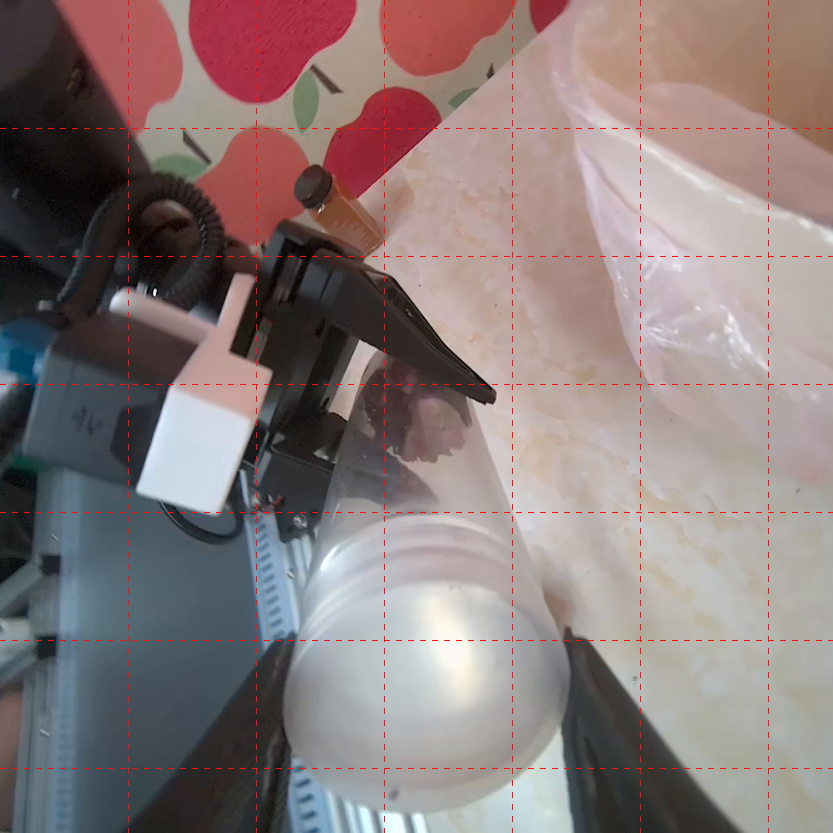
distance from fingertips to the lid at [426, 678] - 1.1 centimeters.
